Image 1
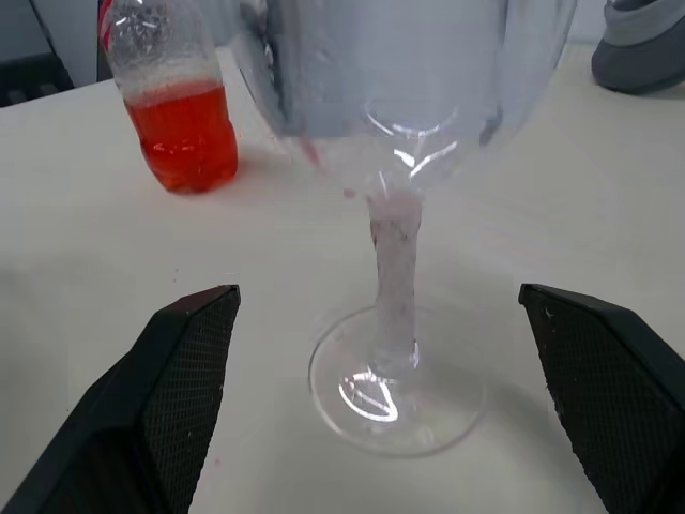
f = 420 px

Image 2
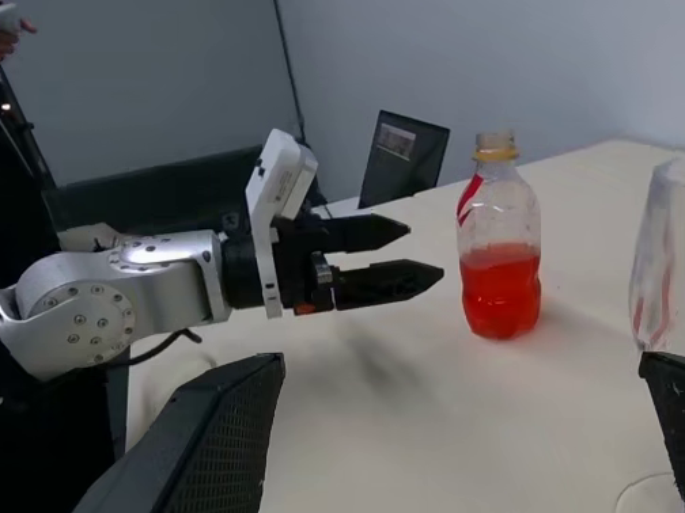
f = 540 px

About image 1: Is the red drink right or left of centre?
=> left
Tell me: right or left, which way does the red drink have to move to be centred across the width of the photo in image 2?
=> left
